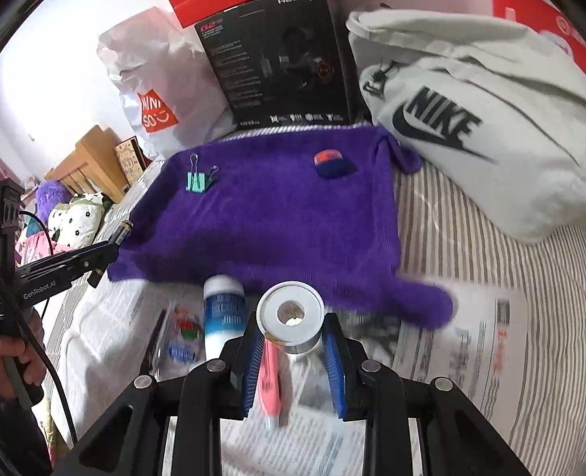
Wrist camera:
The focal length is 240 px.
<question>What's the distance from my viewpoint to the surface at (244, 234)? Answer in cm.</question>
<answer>25.5 centimetres</answer>
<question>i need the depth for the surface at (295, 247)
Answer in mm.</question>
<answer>228 millimetres</answer>
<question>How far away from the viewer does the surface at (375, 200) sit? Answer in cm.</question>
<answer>21.2 centimetres</answer>
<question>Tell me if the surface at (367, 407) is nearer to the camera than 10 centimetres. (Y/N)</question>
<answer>Y</answer>
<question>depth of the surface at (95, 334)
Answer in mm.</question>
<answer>227 millimetres</answer>
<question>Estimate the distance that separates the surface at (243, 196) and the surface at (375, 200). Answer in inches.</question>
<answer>6.3 inches</answer>
